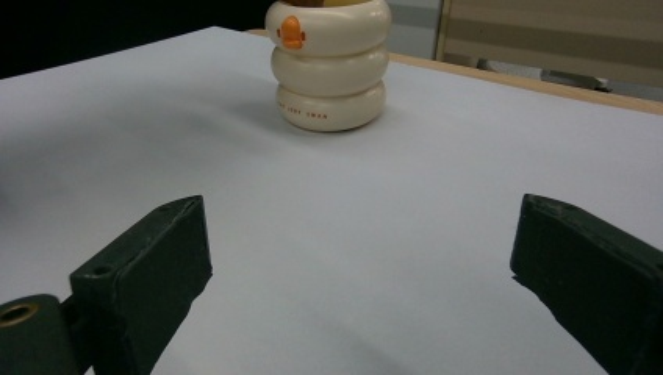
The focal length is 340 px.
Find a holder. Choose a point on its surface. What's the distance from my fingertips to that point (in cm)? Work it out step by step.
Where the fingertips would meet: pixel (357, 213), depth ≈ 11.2 cm
Holder: pixel (329, 63), depth ≈ 26.1 cm
Forward = object depth - fingertip depth = 26.1 - 11.2 = 14.9 cm
Right of the fingertips ≈ -1.0 cm
Down from the fingertips ≈ -10.5 cm
Straight-line distance = √(forward² + right² + down²) = √(14.9² + (-1.0)² + (-10.5)²) = 18.3 cm
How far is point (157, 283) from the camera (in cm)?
6.8
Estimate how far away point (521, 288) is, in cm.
17.0
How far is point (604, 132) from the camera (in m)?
0.290
